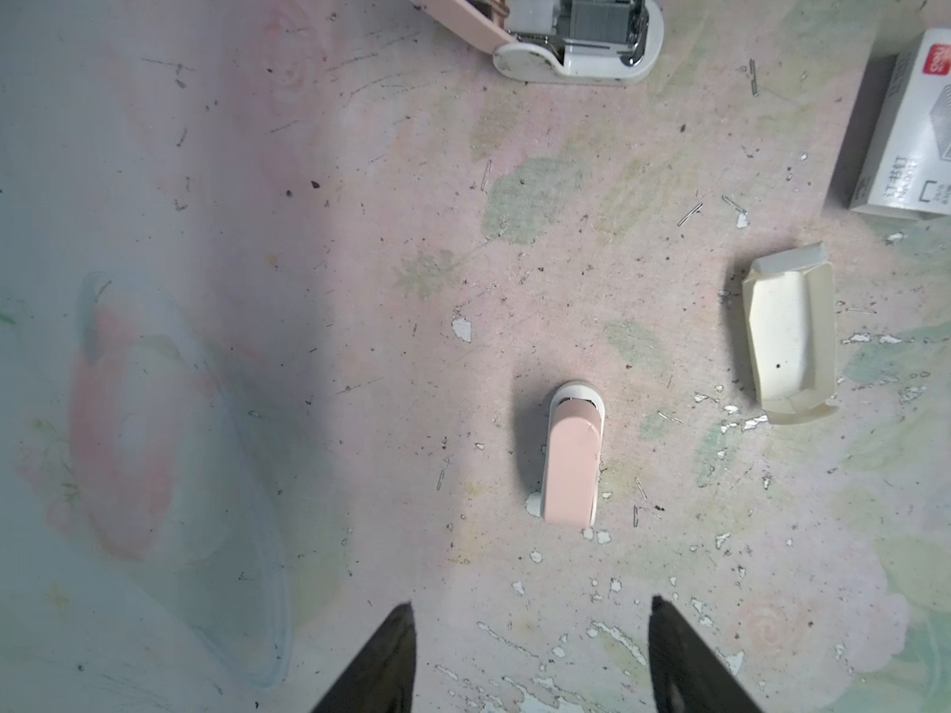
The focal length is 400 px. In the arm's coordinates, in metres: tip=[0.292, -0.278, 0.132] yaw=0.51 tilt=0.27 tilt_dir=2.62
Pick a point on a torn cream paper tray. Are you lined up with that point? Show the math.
Torn cream paper tray: pixel (789, 286)
Spot straight below the gripper: (555, 457)
Error right in the picture ~ 0.097 m
Error up in the picture ~ 0.071 m
Picture right, in the arm's axes = (cos(yaw), sin(yaw)) = (cos(0.51), sin(0.51)) = (0.873, 0.488)
Picture up, in the arm's axes = (-sin(yaw), cos(yaw)) = (-0.488, 0.873)
Move = error right * picture right + error up * picture up = 0.097 * (0.873, 0.488) + 0.071 * (-0.488, 0.873) = (0.050, 0.109) m
New position = tip + move = (0.292, -0.278) + (0.050, 0.109) = (0.342, -0.169) m
Length of the move = sqrt(0.050**2 + 0.109**2) = 0.120 m
Lined up (within 0.02 m)? 0.120 >= 0.02, so no
